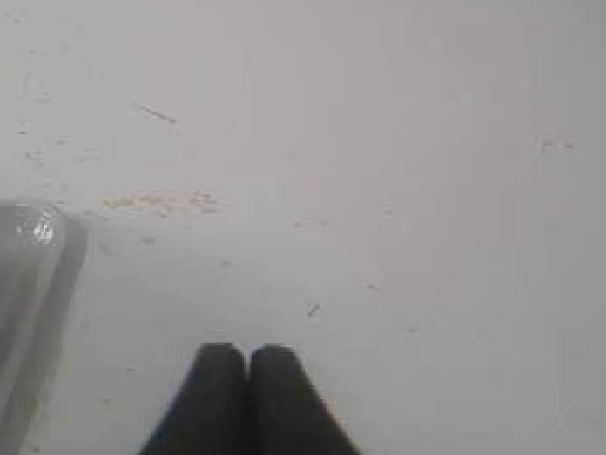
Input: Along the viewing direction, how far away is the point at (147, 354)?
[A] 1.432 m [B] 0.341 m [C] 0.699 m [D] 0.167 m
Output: B
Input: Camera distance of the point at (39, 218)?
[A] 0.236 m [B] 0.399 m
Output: B
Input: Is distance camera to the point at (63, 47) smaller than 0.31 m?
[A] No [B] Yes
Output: A
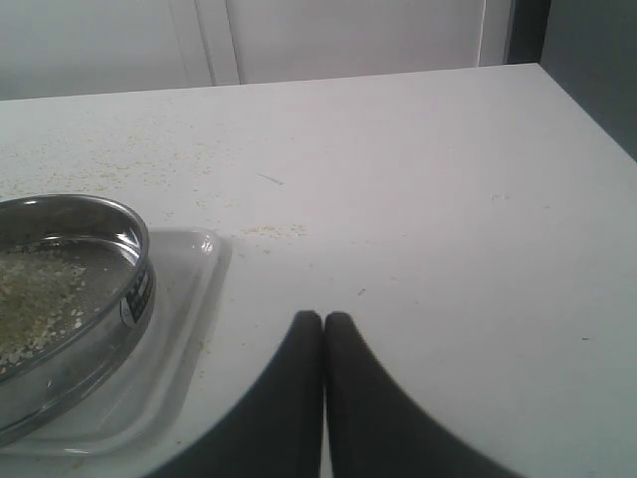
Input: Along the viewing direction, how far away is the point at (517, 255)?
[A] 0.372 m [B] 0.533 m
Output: A
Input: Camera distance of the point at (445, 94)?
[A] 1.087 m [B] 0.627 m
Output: B
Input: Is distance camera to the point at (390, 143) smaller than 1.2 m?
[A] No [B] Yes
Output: B
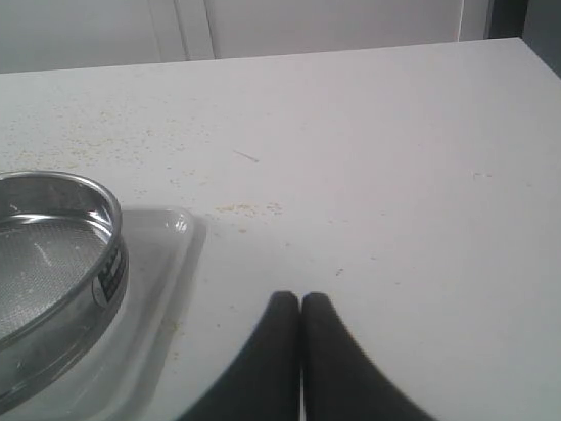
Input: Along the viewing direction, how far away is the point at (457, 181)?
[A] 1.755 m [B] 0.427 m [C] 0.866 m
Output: B
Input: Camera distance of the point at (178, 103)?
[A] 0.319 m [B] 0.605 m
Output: B
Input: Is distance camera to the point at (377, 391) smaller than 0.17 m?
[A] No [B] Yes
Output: B
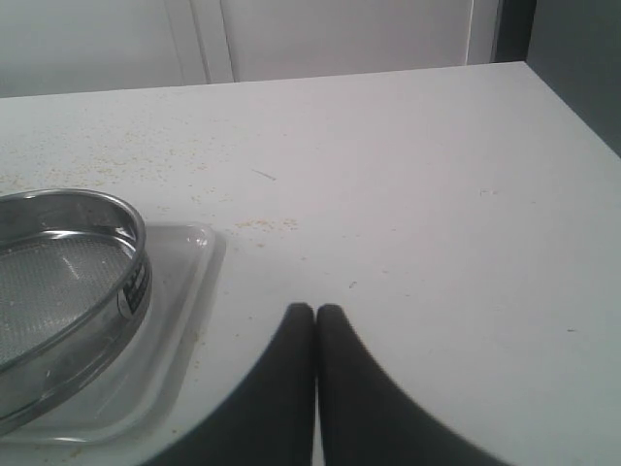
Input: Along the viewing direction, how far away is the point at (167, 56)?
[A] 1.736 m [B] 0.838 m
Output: B
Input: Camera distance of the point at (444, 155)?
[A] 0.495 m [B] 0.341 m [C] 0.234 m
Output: A
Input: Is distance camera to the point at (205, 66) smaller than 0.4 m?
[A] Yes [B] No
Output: B
